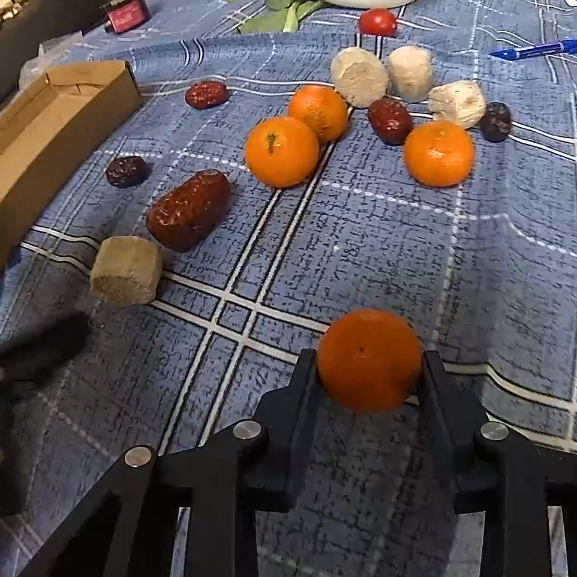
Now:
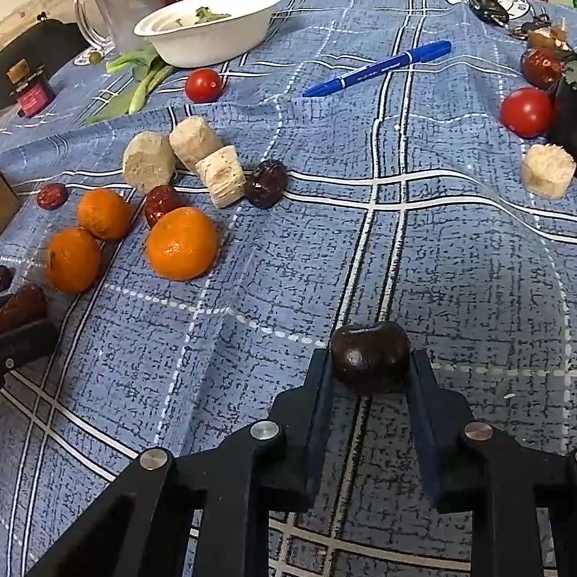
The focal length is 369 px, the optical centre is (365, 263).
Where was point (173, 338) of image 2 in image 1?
[436, 238]
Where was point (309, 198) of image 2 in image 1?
[527, 141]
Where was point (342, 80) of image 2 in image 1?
[516, 52]
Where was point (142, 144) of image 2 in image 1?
[366, 56]
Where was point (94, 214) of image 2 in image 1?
[321, 108]
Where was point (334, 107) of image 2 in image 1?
[528, 74]
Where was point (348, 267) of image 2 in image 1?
out of view
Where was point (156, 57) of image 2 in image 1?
out of view
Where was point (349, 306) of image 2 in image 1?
out of view
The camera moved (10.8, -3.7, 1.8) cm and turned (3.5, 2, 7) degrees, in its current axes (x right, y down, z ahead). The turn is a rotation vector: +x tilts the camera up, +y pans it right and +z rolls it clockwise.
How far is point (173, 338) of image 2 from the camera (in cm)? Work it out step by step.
Match in image 1: (436, 238)
Lens distortion: too large to triangulate
Depth ≈ 14.3 cm
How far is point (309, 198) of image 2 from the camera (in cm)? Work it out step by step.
Match in image 1: (527, 141)
Lens distortion: too large to triangulate
Depth ≈ 18.1 cm
